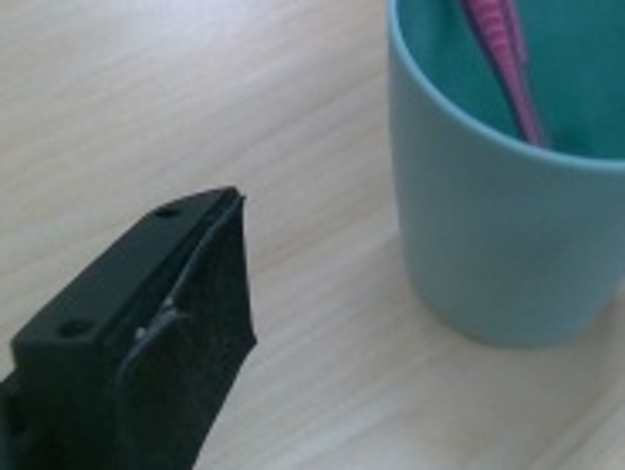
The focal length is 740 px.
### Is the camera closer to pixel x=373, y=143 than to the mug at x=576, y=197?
No.

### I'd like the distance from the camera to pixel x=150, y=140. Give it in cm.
The depth is 26.9 centimeters.

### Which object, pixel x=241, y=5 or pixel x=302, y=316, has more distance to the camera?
Pixel x=241, y=5, by depth.

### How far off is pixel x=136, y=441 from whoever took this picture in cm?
Roughly 7.3 centimeters.

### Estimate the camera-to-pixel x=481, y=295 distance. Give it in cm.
Roughly 19.4 centimeters.

